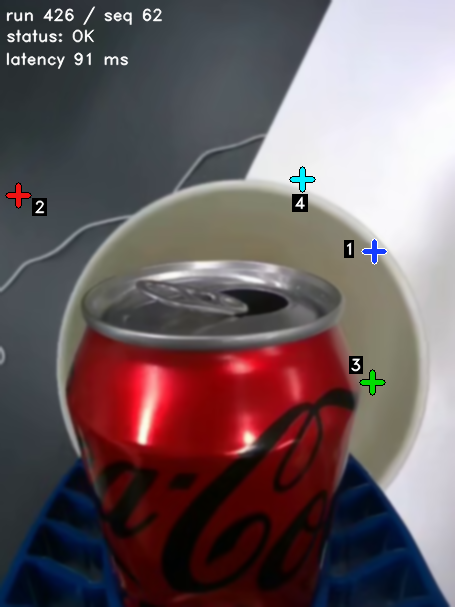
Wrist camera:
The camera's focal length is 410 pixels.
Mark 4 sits 50cm from the camera.
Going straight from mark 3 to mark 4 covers 31cm.
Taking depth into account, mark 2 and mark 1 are 143cm apart.
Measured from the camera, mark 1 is 23cm away.
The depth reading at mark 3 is 26cm.
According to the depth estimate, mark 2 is 137cm from the camera.
